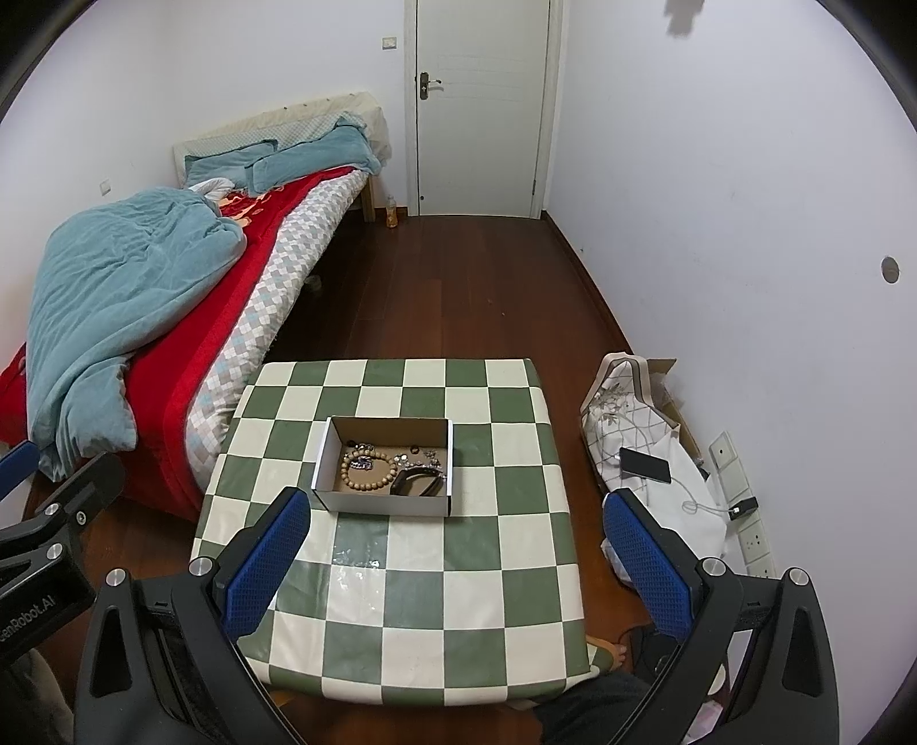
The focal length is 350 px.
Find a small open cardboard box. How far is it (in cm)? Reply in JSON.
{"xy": [383, 505], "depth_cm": 43.1}
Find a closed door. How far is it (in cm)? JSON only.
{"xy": [482, 109], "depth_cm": 164.4}
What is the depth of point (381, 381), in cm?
61.8
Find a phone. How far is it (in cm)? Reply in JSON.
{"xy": [645, 465], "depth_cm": 77.3}
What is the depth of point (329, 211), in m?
1.213
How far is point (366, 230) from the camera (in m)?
2.060
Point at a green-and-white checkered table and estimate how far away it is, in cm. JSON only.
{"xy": [424, 596], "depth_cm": 38.5}
